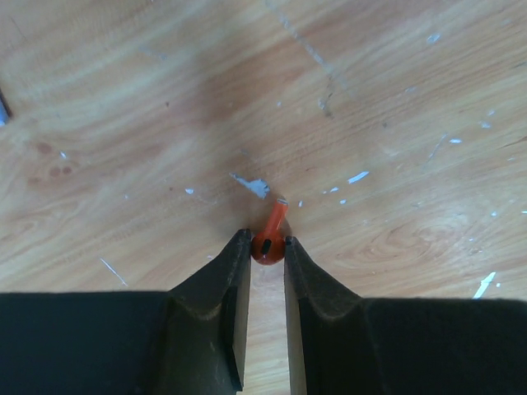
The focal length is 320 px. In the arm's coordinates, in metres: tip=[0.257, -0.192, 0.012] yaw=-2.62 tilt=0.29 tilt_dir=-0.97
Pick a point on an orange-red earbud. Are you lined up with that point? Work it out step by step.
Orange-red earbud: at (269, 243)
Going straight down, the gripper lands at: (267, 240)
Gap right in the image: about 0.001 m
Gap up in the image: about 0.003 m
Image right, in the arm's axes = (cos(yaw), sin(yaw)) = (cos(-2.62), sin(-2.62)) = (-0.867, -0.498)
Image up, in the arm's axes = (-sin(yaw), cos(yaw)) = (0.498, -0.867)
Move = gap right * image right + gap up * image up = 0.001 * (-0.867, -0.498) + 0.003 * (0.498, -0.867) = (0.001, -0.003) m
Target = tip + move = (0.257, -0.192) + (0.001, -0.003) = (0.258, -0.195) m
Length of the move = sqrt(0.001^2 + (-0.003)^2) = 0.003 m
Lined up (within 0.02 m)? 0.003 < 0.02, so yes
